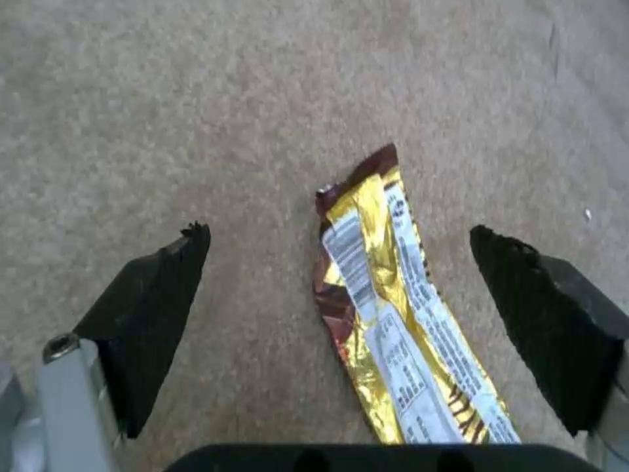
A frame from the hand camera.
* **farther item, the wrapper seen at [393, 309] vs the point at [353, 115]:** the point at [353, 115]
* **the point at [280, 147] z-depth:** 0.194 meters
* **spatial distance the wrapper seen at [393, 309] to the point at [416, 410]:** 0.039 meters
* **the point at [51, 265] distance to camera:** 0.134 meters
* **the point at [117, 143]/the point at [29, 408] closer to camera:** the point at [29, 408]
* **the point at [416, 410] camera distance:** 0.160 meters
